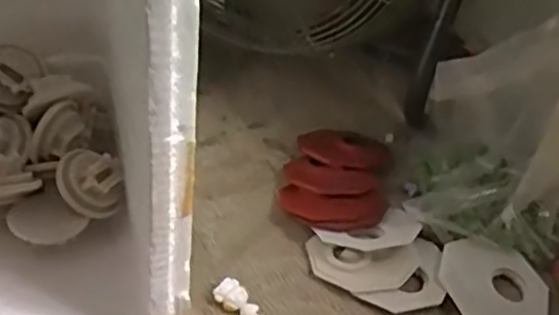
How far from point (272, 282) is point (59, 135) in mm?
230

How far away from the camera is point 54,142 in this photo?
0.578 m

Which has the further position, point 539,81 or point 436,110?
point 436,110

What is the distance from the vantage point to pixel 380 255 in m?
0.624

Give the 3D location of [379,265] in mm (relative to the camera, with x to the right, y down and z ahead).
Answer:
(93, 100, 620)

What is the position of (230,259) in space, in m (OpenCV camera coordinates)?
(-0.046, 0.096, 0.628)

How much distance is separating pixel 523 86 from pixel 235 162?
1.018 feet

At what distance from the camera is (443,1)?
71.2 centimetres

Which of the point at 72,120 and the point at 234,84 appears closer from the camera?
the point at 72,120

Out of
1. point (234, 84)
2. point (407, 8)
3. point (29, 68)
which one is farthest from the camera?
point (234, 84)

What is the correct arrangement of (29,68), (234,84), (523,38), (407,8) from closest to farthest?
(523,38) → (29,68) → (407,8) → (234,84)

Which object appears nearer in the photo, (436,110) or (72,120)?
(72,120)

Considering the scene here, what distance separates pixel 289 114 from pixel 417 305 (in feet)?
1.015

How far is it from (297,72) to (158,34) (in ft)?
1.626

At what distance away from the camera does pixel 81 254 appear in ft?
1.963

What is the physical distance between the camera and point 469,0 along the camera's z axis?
711 mm

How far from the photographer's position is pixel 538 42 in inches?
22.91

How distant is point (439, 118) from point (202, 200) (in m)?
0.296

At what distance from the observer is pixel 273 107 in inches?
32.00

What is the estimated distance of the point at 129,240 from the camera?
608 millimetres

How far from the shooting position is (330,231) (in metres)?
0.646

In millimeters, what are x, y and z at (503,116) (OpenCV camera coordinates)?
(217, -39, 648)

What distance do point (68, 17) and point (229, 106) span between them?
20.7 centimetres
